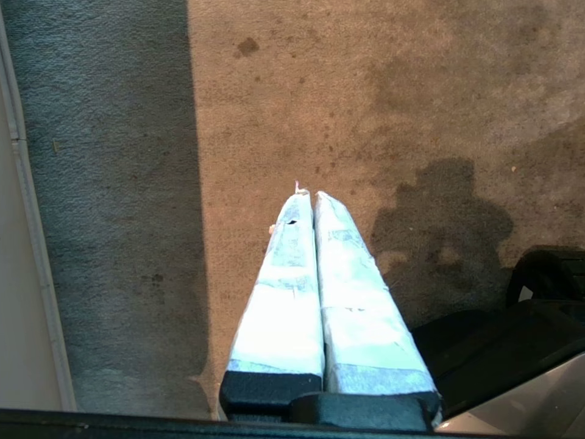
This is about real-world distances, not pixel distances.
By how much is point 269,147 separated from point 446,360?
0.32 m

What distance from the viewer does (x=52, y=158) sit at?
50.8cm

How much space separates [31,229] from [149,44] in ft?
0.85

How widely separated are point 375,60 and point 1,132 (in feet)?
1.31

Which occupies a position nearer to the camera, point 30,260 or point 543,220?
point 30,260

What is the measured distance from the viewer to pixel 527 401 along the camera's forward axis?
31.9 centimetres

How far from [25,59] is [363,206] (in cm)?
46.5

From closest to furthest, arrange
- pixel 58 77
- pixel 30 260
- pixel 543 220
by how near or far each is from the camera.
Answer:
1. pixel 30 260
2. pixel 58 77
3. pixel 543 220

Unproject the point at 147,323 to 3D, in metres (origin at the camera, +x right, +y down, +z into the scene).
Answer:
(-0.214, 0.154, 0.572)

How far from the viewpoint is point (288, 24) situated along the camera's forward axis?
0.48 meters

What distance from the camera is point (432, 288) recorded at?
56.6cm

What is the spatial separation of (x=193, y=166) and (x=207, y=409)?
387 millimetres

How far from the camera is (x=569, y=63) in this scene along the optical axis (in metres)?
0.49

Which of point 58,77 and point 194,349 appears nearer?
point 58,77

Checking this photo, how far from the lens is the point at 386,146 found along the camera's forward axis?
51.4cm

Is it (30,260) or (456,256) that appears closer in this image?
(30,260)

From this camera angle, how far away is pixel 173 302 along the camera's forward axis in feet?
1.85

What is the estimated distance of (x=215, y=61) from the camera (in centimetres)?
48.5

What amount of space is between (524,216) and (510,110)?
0.14m

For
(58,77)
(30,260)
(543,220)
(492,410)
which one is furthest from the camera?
(543,220)

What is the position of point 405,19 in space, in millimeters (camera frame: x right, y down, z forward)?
(132, -234, 476)

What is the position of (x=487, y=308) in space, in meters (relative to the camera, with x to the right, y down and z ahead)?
(0.276, 0.128, 0.575)

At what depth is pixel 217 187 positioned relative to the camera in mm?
524
